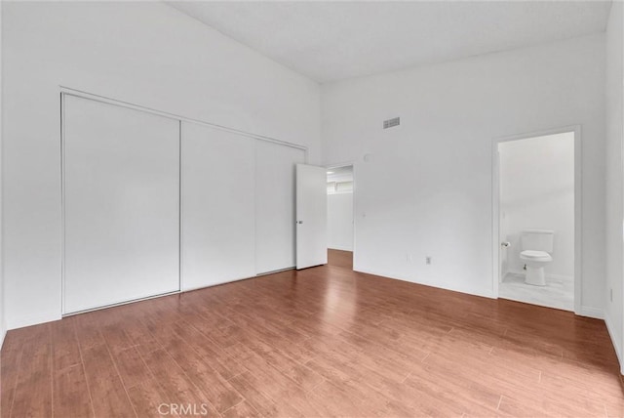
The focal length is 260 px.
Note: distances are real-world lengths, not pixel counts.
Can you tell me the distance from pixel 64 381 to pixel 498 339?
3.52 metres

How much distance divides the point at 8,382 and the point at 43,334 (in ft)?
2.77

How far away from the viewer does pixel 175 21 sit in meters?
3.63

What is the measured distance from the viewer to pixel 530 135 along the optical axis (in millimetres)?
3342

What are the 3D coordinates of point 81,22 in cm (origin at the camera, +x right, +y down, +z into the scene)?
(-256, -207, 294)

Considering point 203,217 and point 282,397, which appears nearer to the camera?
point 282,397

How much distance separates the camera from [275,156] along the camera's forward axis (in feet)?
16.4

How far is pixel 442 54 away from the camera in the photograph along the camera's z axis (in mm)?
3928

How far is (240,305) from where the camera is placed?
131 inches

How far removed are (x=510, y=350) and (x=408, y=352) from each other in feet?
2.93

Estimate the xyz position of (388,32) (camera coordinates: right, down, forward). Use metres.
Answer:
(1.05, -2.42, 3.63)

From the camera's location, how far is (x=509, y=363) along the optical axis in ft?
6.76

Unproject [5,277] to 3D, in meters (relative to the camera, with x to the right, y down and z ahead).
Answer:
(-2.96, 0.66, 2.56)

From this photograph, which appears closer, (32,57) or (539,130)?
(32,57)

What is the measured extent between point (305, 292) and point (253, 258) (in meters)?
1.25

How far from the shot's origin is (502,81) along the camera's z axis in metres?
3.56

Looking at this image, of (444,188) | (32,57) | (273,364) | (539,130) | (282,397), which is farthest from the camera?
(444,188)

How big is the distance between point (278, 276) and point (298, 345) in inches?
94.7

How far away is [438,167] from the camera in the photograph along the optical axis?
411 cm

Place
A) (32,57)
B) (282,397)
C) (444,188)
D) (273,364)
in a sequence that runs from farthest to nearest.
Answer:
(444,188) → (32,57) → (273,364) → (282,397)

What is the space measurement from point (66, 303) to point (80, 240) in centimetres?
68

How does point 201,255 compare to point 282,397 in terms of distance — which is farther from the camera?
point 201,255

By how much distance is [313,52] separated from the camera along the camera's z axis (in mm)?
4379
